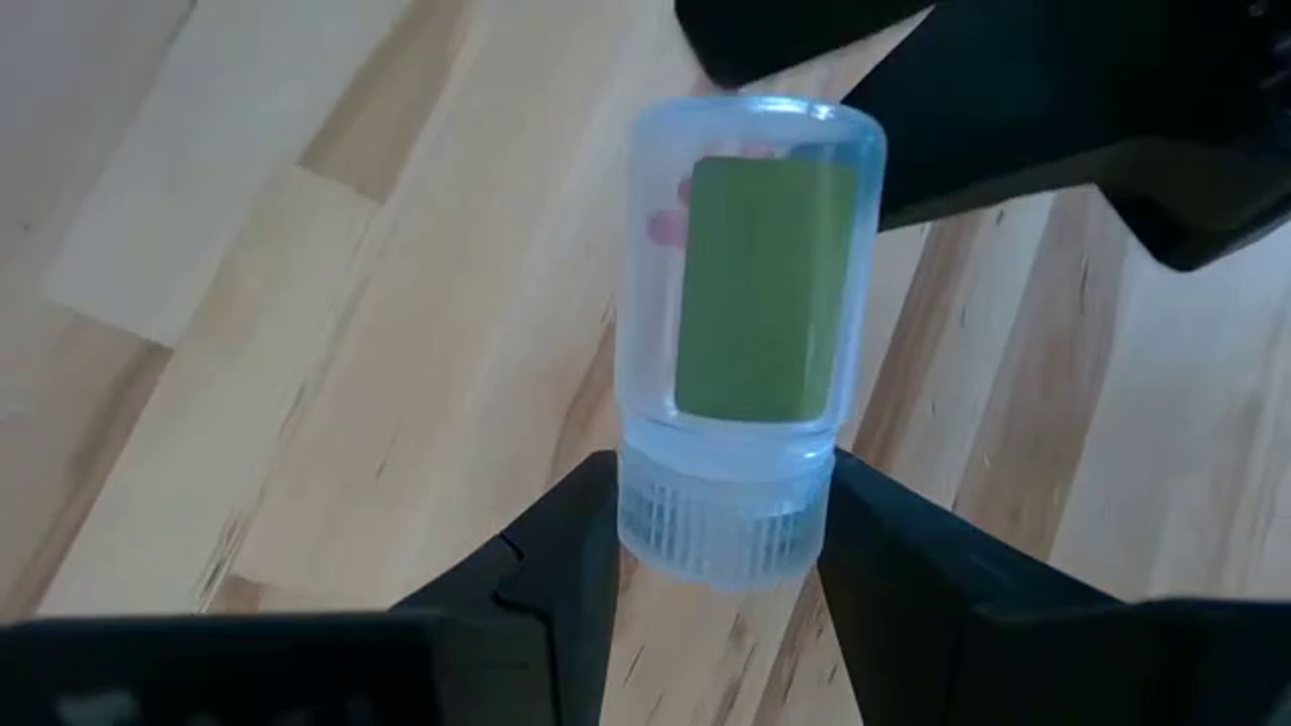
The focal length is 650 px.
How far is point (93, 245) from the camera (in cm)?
20.1
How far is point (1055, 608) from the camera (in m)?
0.06
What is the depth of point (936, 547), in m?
0.07
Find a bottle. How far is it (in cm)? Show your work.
Location: (755, 168)
Opposite edges: (705, 581), (764, 98)
Span in pixels = √((764 − 705)² + (581 − 98)²) = 487 px
Real span ≈ 6.3 cm
Distance from the camera = focal length × real span / span in pixels = 650 × 6.3 / 487 = 8.4 cm
